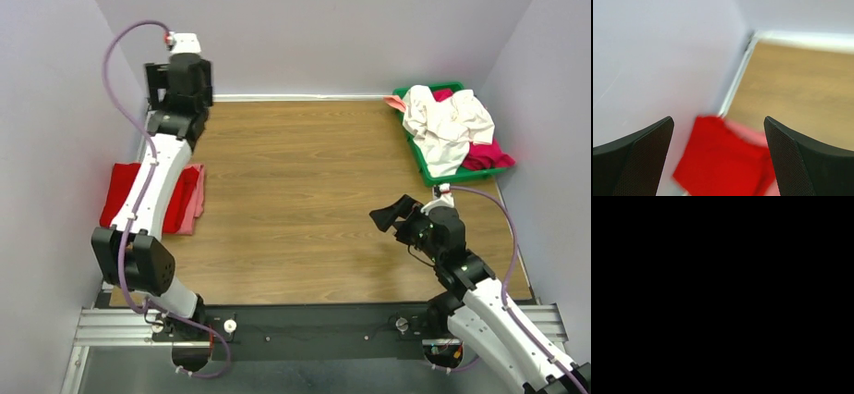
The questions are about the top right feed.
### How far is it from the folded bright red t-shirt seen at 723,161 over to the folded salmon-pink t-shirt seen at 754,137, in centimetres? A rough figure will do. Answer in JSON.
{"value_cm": 10}

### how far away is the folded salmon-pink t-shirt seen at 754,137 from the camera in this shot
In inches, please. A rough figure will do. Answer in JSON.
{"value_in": 16}

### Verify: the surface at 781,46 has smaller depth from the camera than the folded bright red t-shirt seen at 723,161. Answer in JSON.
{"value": false}

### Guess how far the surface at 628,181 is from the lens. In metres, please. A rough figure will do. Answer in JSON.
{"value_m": 0.08}

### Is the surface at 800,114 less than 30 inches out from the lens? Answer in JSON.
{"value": true}

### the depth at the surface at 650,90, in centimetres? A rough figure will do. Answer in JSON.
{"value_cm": 31}

